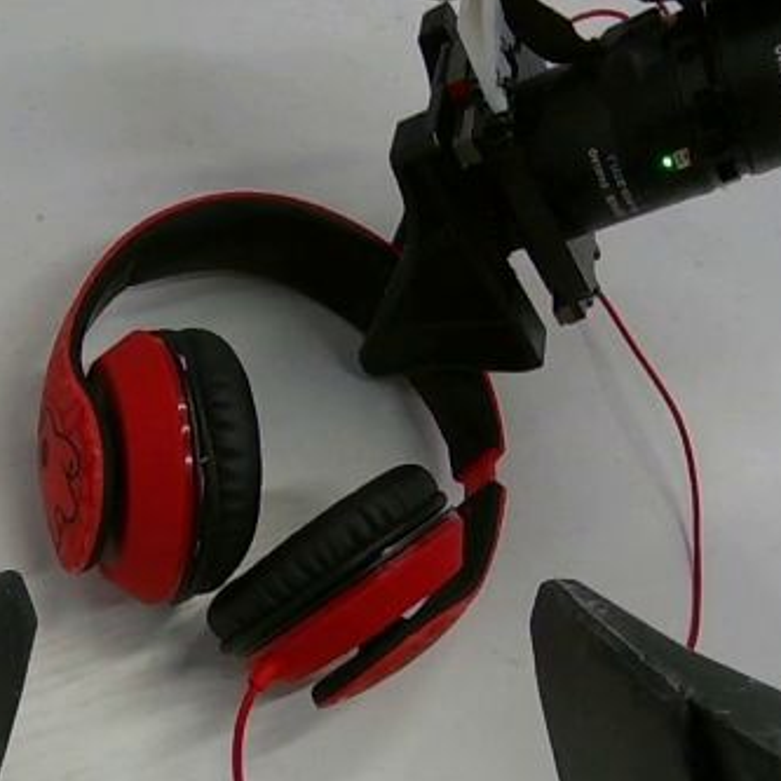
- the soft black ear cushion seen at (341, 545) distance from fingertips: 12 cm
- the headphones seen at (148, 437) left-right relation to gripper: left
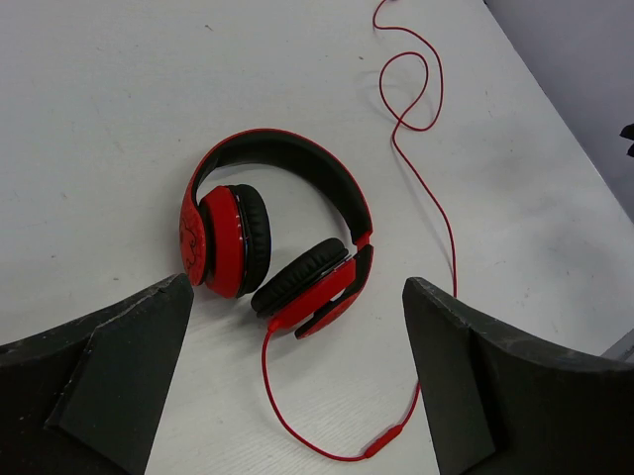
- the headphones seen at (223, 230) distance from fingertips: 13 cm
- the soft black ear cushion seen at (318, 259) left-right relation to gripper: right
